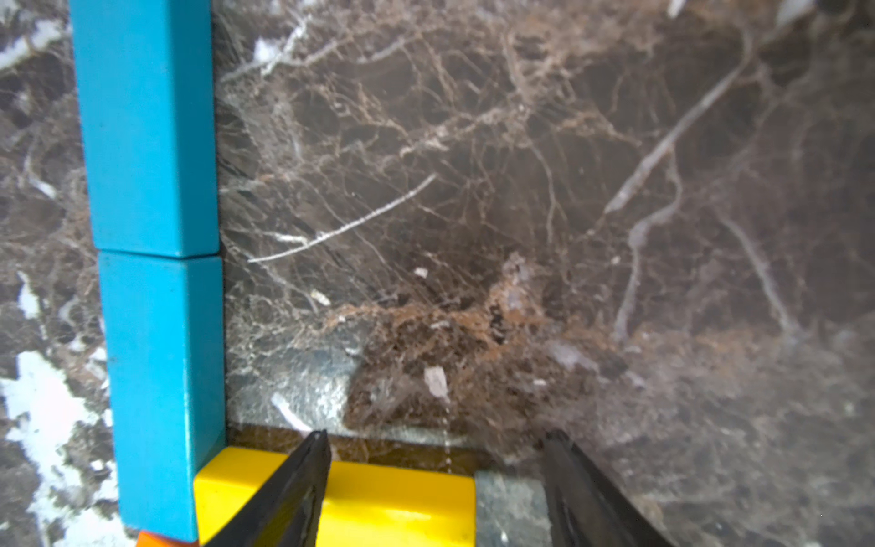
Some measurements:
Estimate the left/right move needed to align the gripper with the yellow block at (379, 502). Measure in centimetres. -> left 1.6
